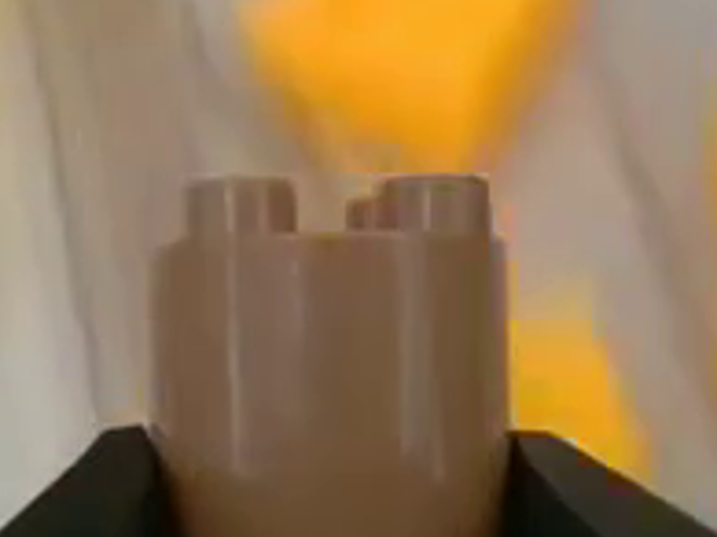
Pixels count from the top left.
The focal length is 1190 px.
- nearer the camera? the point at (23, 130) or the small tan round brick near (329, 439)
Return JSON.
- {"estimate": "small tan round brick near (329, 439)"}
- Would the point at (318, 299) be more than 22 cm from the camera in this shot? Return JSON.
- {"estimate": false}
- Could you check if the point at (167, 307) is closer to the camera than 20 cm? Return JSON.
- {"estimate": true}
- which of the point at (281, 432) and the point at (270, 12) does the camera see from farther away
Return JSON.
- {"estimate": "point at (270, 12)"}
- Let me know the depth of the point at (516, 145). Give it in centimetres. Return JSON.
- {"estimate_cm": 27.3}
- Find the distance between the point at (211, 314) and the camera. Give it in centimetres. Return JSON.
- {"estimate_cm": 9.4}
